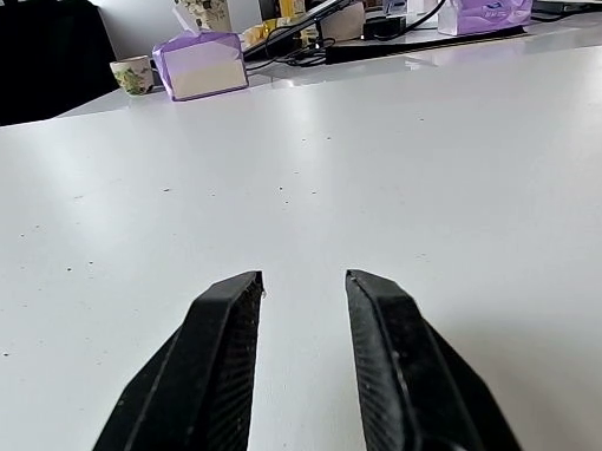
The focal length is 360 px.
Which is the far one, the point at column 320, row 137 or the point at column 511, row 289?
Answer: The point at column 320, row 137
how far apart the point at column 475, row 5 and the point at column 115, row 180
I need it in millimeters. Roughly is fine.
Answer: About 551 mm
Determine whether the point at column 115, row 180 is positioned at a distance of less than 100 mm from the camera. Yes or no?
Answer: No
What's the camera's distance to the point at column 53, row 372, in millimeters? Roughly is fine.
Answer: About 131 mm
